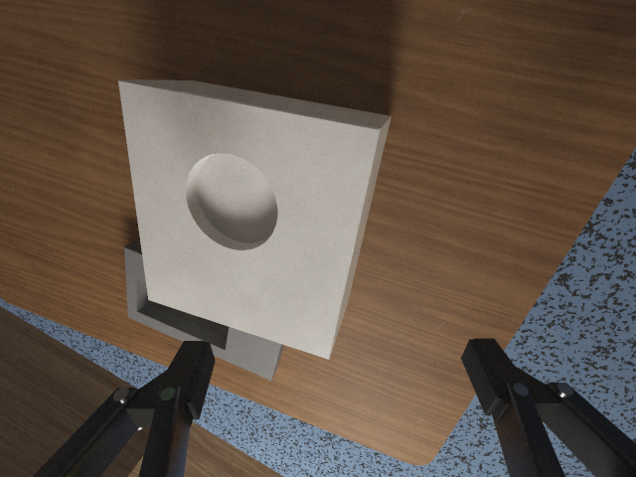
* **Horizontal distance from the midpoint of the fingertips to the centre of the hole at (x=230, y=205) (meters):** 0.073
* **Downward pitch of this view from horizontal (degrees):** 60
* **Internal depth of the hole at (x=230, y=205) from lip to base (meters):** 0.008
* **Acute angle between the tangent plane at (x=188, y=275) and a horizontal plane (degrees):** 0
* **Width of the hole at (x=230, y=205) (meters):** 0.044
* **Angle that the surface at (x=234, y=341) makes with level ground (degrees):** 0
